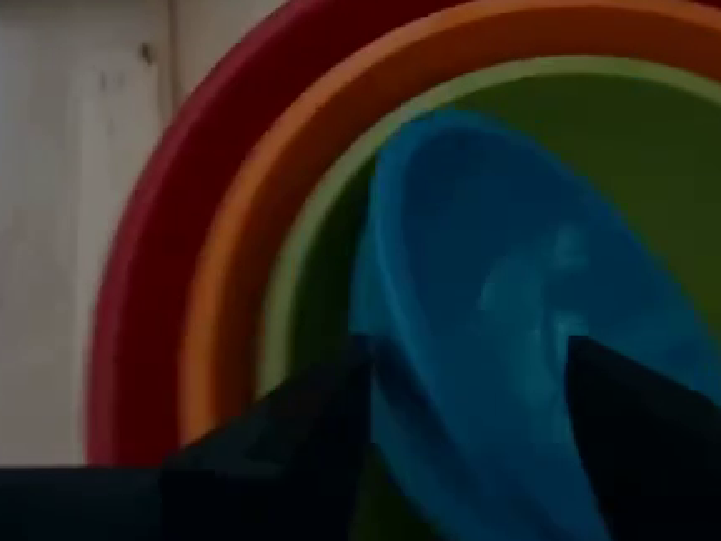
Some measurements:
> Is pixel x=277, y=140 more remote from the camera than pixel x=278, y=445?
yes
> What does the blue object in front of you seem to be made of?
Smooth plastic
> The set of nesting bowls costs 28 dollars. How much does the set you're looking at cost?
The set costs 28 dollars.
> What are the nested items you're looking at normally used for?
They are normally used for holding or mixing food.
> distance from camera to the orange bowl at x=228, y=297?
About 14.2 cm.
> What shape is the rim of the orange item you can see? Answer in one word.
Round
